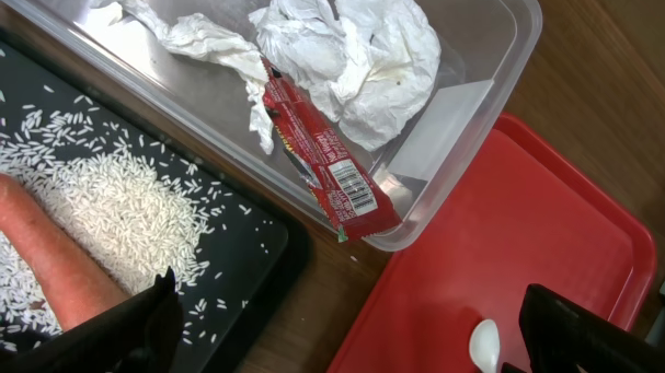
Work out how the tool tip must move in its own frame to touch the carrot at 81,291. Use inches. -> left by 6.6 in / down by 3.5 in / forward by 3.7 in
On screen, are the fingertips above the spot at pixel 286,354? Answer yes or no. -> yes
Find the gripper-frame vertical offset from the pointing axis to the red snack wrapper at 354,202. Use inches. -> down by 1.0 in
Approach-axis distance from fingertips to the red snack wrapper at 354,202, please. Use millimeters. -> 95 mm
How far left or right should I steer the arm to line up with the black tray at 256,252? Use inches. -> left by 2.9 in
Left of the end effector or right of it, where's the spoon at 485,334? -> right
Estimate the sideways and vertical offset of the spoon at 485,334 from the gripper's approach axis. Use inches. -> right by 5.2 in / down by 8.5 in
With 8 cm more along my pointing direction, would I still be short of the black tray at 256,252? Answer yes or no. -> yes
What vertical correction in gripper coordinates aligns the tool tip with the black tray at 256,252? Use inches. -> down by 4.0 in
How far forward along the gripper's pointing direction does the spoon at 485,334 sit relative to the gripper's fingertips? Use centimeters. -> 17.1 cm
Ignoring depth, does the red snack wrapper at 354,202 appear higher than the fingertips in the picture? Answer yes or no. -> yes
